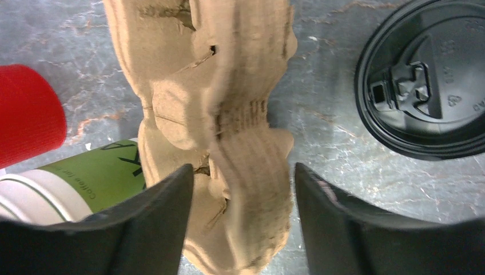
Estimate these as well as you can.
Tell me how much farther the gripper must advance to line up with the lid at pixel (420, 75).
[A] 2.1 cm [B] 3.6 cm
[B]
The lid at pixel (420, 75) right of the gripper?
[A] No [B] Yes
[B]
